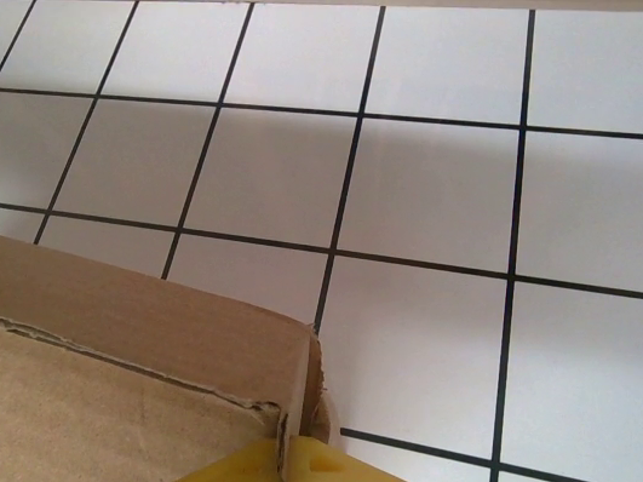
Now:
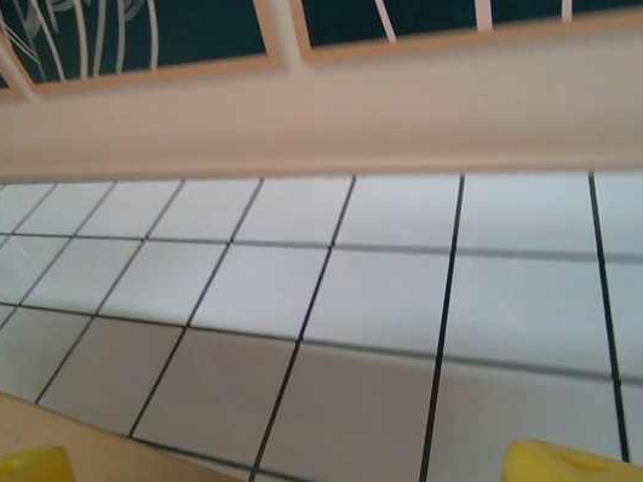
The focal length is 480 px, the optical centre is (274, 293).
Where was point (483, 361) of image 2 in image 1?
[379, 256]
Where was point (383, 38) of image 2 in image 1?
out of view
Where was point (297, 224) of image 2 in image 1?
[179, 72]
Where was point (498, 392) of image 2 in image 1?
[390, 293]
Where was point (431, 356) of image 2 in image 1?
[324, 250]
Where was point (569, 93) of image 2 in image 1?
out of view
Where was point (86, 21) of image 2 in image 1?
out of view
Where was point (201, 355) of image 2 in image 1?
[68, 248]
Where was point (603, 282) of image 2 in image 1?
[519, 160]
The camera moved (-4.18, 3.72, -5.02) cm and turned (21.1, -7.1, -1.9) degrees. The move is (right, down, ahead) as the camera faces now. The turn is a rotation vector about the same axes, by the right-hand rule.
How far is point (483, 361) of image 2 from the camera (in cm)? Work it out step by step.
Same point in image 1: (379, 256)
Lens distortion: small
With the camera's turn undone = (379, 256) rotated by (-21.1, 7.1, 1.9) degrees = (448, 444)
Parallax in y = 444 - 361 = 83 px
Pixels from centre = 444 - 293 = 151 px
Depth = (focal length * move down - pixels from centre * move ahead) / parallax = (480 * 3.72 - 151 * (-5.02)) / 83 = (1785.6 - (-758.02)) / 83 = 2543.62 / 83 = 30.6 cm
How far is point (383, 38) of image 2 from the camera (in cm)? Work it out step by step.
Same point in image 1: out of view, so can't triangulate
Depth: about 39.9 cm
